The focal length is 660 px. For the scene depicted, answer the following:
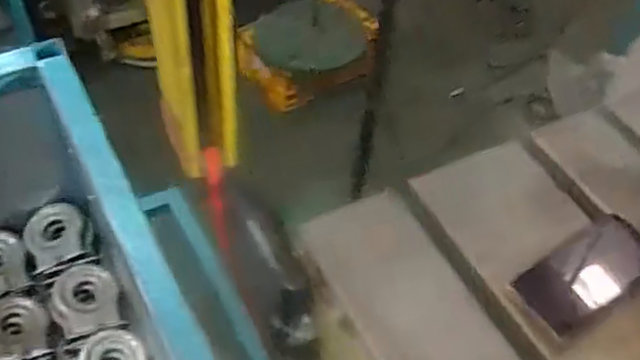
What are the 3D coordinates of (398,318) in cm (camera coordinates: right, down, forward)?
(7.6, 13.3, 63.9)

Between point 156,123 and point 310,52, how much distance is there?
592mm

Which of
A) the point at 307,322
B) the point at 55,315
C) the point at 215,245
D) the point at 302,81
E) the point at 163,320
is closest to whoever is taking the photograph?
the point at 163,320

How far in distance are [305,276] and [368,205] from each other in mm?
96

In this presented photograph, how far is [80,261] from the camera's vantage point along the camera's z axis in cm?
100.7

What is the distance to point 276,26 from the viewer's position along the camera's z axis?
206.1 centimetres

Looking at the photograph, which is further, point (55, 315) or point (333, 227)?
point (55, 315)

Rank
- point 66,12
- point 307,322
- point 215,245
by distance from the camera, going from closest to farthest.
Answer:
point 307,322, point 215,245, point 66,12

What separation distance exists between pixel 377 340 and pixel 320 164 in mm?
1768

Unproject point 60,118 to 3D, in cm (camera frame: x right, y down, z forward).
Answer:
(-30.9, -7.3, 78.6)

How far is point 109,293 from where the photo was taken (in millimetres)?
991

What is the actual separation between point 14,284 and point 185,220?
0.310 metres

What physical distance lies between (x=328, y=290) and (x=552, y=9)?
6.342 feet

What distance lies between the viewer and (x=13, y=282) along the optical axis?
991 mm

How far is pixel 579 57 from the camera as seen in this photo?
237.8cm

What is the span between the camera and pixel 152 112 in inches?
89.29

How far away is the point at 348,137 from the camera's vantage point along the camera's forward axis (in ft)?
7.657

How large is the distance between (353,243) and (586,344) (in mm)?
231

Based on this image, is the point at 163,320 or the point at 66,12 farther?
the point at 66,12

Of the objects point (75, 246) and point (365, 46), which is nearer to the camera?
point (75, 246)

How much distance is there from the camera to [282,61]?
7.057ft

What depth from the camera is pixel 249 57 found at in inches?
82.58

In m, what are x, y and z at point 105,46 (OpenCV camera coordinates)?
(-0.700, -0.436, 2.155)
